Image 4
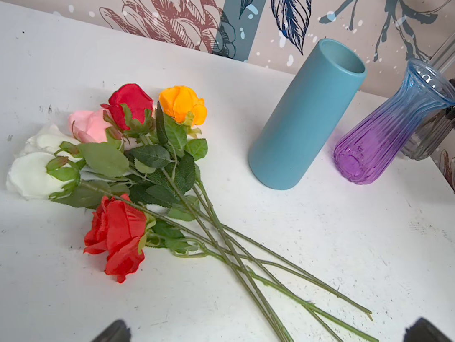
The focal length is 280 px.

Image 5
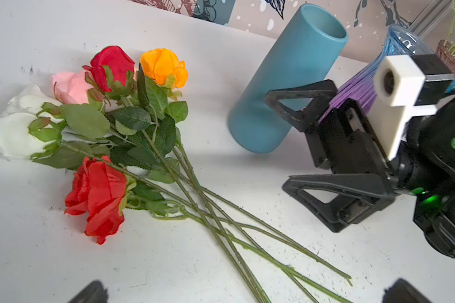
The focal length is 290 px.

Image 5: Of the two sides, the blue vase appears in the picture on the right.
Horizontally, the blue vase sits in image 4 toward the right.
